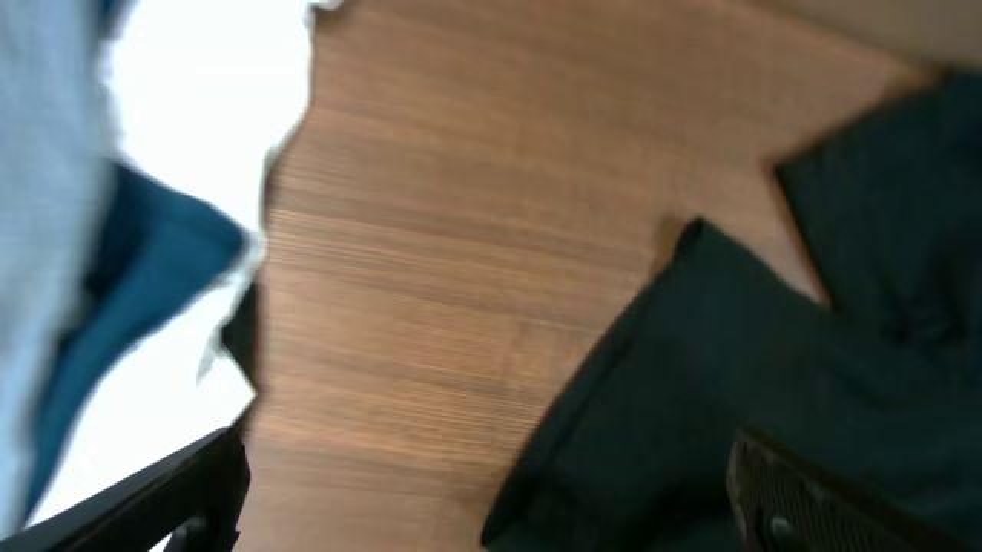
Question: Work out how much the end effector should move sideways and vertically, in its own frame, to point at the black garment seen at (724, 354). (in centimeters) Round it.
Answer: Move 17 centimeters to the right and 14 centimeters down.

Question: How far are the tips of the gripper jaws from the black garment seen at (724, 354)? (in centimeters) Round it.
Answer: It's 31 centimeters.

